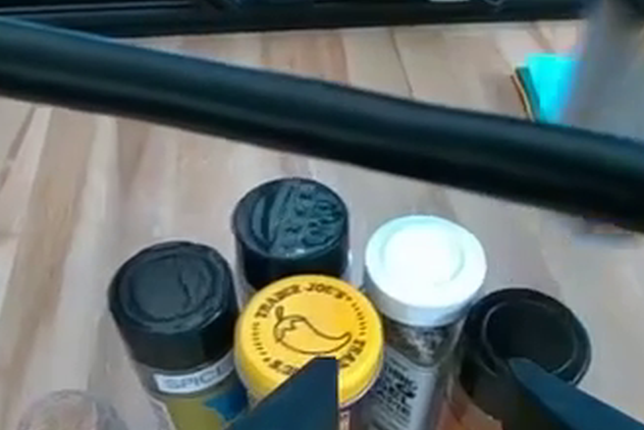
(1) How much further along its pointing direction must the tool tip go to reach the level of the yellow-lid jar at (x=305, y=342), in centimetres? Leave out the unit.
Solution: 9.0
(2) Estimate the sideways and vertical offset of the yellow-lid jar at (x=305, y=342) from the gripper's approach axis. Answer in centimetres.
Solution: 3.0 to the left, 3.7 down
